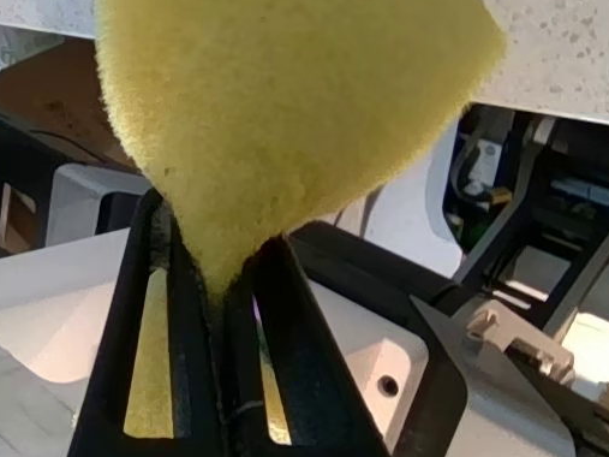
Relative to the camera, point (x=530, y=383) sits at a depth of 16.1 in.
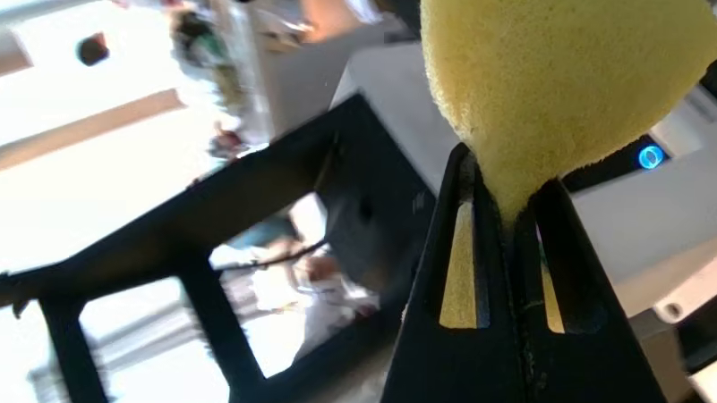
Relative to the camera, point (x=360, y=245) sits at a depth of 8.8 in.
